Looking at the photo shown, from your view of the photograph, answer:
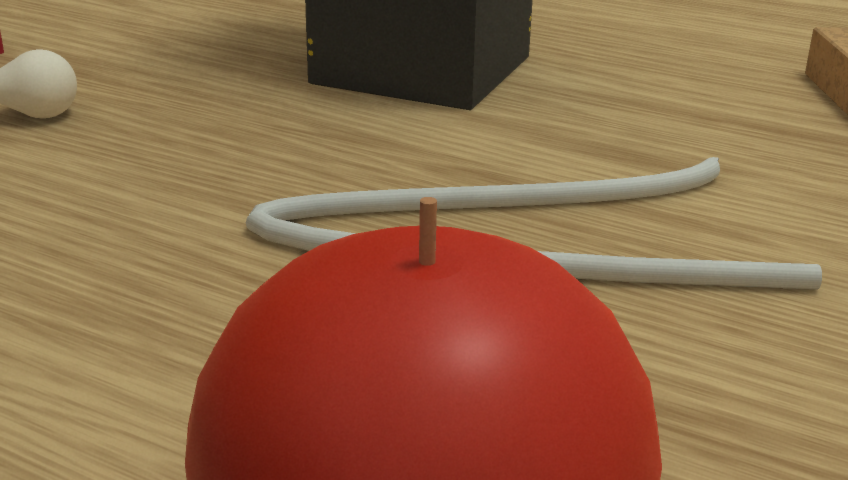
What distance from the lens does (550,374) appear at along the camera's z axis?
0.15 meters

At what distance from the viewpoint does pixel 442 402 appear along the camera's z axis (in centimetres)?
14.5

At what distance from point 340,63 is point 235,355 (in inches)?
11.05

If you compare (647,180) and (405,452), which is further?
(647,180)

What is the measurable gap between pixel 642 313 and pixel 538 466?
0.485 ft

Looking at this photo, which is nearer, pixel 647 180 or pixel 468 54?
pixel 647 180

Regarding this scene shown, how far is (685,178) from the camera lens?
35.0 cm

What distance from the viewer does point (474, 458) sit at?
0.14 metres

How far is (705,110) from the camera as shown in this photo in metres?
0.42

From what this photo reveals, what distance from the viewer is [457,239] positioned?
17.2 centimetres

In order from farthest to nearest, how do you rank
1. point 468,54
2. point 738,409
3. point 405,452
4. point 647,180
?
1. point 468,54
2. point 647,180
3. point 738,409
4. point 405,452

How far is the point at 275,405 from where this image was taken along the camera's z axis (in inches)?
5.91

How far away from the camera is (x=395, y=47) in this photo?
0.41m

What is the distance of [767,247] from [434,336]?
19.8cm

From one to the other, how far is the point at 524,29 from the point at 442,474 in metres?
0.34

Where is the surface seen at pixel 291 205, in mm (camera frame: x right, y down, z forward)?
(-40, -10, 327)

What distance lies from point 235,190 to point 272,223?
4.0 cm

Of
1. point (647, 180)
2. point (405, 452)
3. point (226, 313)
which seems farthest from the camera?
point (647, 180)

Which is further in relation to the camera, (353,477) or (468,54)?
(468,54)

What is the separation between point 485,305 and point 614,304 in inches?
5.58

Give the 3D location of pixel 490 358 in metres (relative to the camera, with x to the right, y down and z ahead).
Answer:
(0.009, 0.016, 0.149)

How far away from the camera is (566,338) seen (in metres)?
0.16

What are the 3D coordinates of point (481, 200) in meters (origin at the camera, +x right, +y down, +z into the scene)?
(0.018, -0.012, 0.337)
